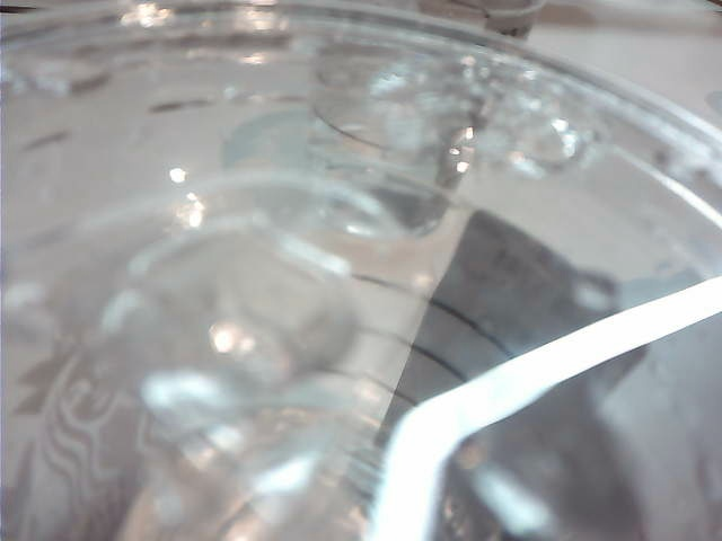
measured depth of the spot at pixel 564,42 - 0.509 m
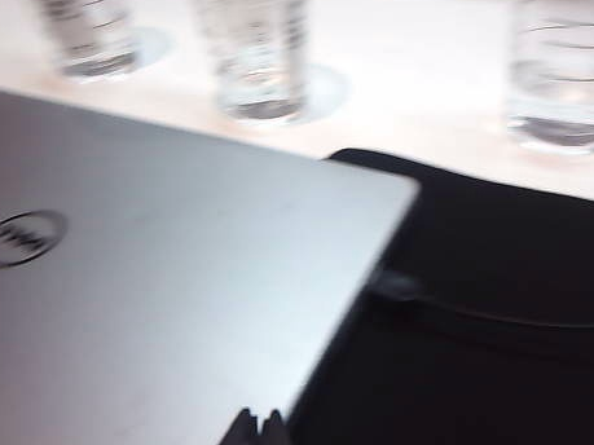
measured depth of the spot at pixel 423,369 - 0.234 m
